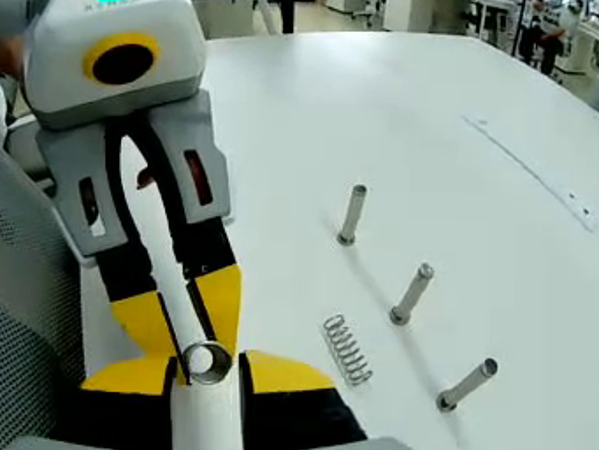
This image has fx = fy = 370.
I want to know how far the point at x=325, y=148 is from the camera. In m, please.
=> 0.44 m.
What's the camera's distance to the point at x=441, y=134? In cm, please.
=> 50 cm.
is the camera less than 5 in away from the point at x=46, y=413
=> No.
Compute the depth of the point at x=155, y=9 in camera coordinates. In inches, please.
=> 4 in.
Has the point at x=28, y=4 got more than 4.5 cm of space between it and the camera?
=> Yes.
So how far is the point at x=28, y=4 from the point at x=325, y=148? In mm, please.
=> 375 mm.
